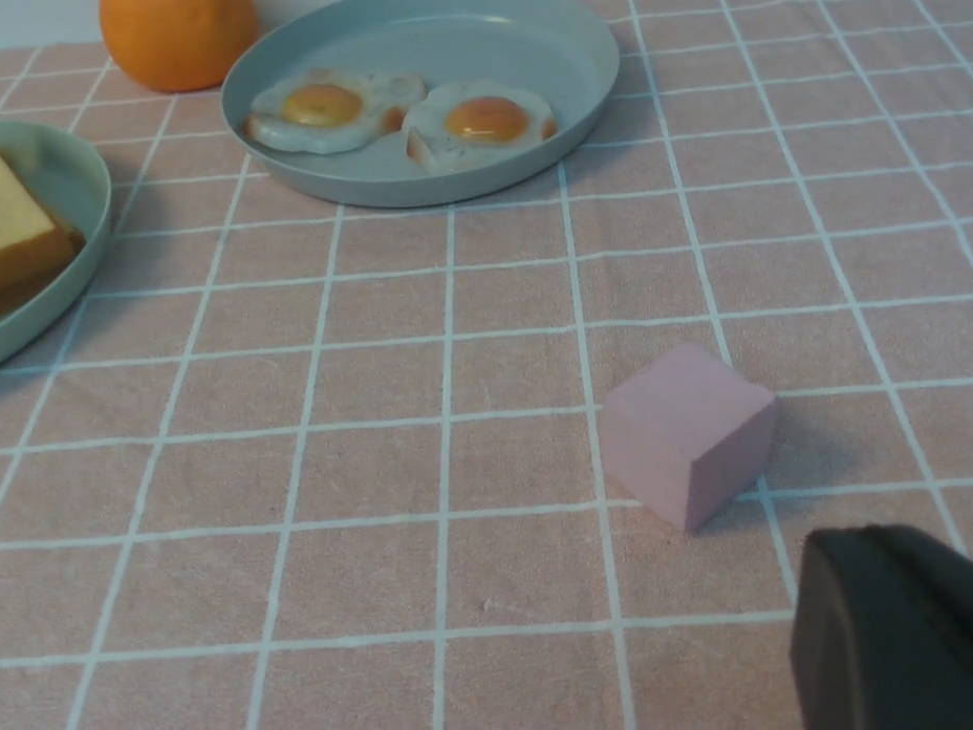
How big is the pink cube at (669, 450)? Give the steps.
True size ≈ 5.4 cm
Edges: (634, 496), (733, 370)
Size in pixels = √((733 − 634)² + (496 − 370)²) = 160 px
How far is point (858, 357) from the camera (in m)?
0.364
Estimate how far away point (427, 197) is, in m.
0.454
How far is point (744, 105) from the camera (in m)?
0.502
